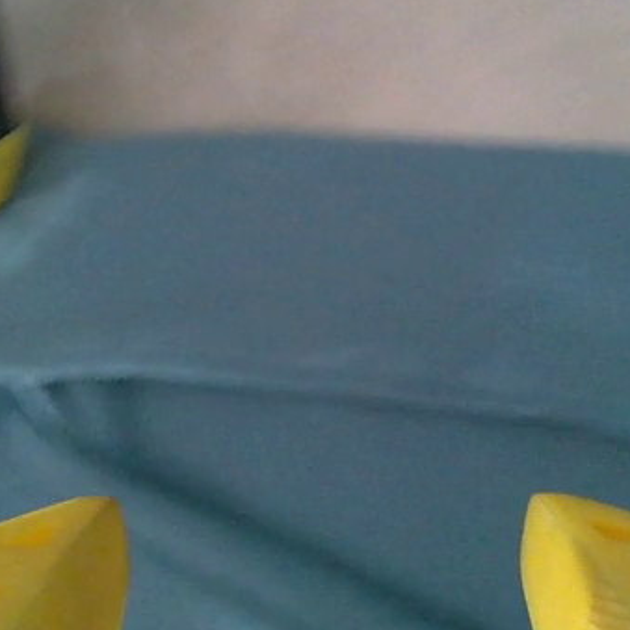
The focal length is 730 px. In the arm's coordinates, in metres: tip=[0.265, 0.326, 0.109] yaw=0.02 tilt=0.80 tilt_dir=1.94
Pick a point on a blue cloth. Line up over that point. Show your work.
Blue cloth: at (322, 355)
Going straight down, the gripper lands at: (451, 504)
Gap right in the picture: about -0.032 m
Gap up in the picture: about 0.040 m
Picture right, in the arm's axes = (cos(yaw), sin(yaw)) = (cos(0.02), sin(0.02)) = (1.000, 0.020)
Picture up, in the arm's axes = (-sin(yaw), cos(yaw)) = (-0.020, 1.000)
Move = gap right * picture right + gap up * picture up = -0.032 * (1.000, 0.020) + 0.040 * (-0.020, 1.000) = (-0.033, 0.039) m
Target = tip + move = (0.265, 0.326) + (-0.033, 0.039) = (0.232, 0.365) m
Distance to move = sqrt((-0.033)^2 + 0.039^2) = 0.051 m
Already lined up (within 0.02 m)? 0.051 >= 0.02, so no
